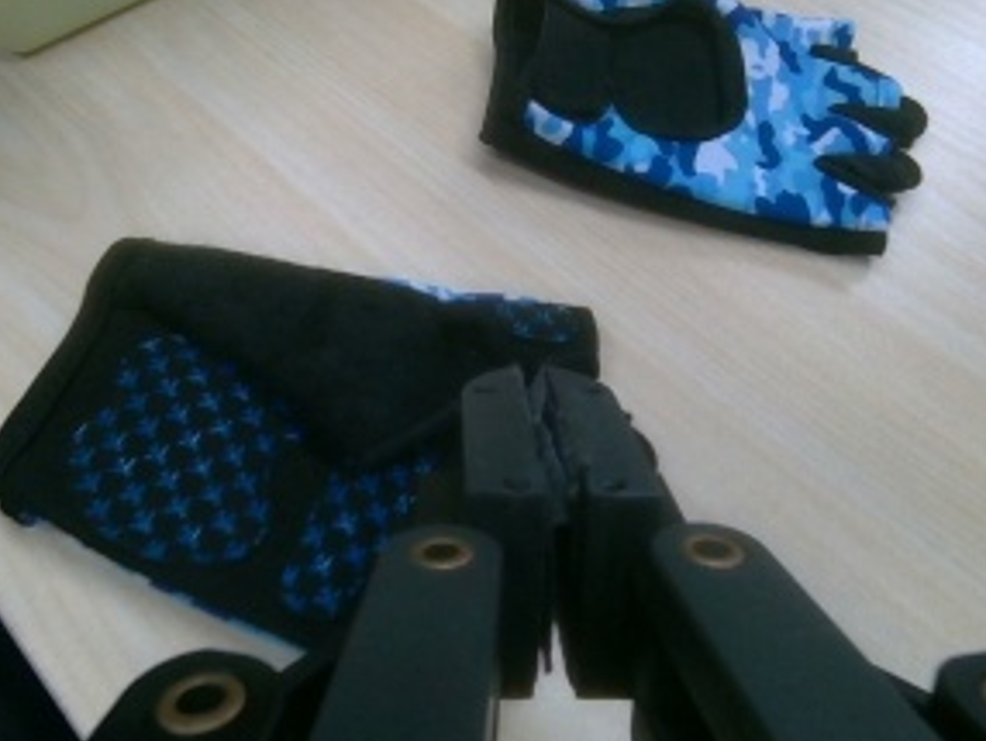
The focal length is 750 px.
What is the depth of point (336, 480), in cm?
14.8
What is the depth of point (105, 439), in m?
0.149
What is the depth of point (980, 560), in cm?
15.6
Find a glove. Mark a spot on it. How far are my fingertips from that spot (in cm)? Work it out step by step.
Where the fingertips would meet: at (519, 436), depth ≈ 11.2 cm
Glove: at (698, 105), depth ≈ 20.5 cm
Forward = object depth - fingertip depth = 20.5 - 11.2 = 9.3 cm
Right of the fingertips ≈ 5.7 cm
Down from the fingertips ≈ -8.4 cm
Straight-line distance = √(forward² + right² + down²) = √(9.3² + 5.7² + (-8.4)²) = 13.8 cm
